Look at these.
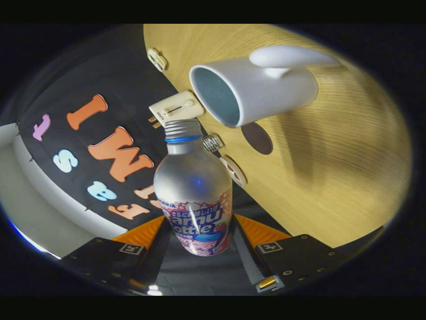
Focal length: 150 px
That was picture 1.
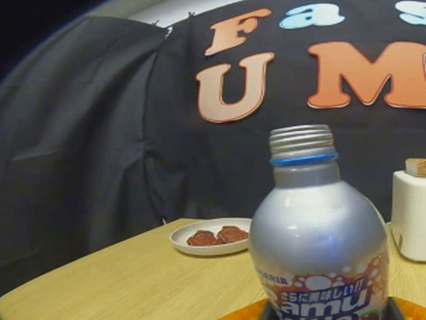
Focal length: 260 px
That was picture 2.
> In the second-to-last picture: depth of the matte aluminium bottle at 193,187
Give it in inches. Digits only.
3.8
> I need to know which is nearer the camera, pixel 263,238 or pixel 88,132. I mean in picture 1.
pixel 263,238
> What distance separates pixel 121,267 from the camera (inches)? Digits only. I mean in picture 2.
20.2
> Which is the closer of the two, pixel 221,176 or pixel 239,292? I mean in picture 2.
pixel 239,292
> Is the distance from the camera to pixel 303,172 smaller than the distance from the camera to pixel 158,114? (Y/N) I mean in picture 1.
Y.
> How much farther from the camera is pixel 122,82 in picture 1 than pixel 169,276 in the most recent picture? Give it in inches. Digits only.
5.9
